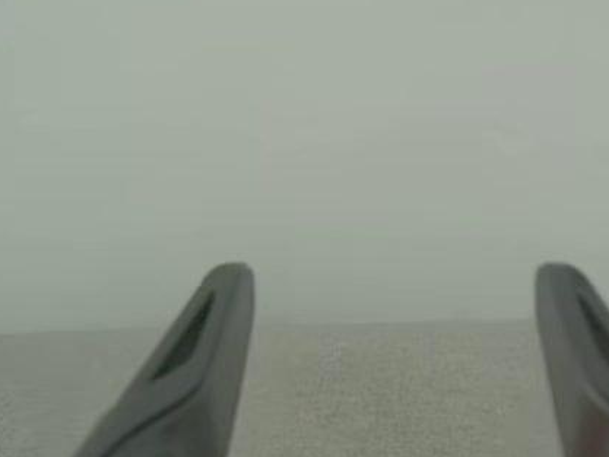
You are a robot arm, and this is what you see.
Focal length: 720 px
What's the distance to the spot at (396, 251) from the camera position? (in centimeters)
67.0 cm

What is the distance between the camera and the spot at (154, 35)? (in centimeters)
64.9 cm

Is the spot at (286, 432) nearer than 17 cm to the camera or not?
no

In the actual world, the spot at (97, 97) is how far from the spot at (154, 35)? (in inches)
3.2 in

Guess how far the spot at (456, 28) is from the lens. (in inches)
23.2 in

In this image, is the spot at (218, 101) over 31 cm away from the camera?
yes

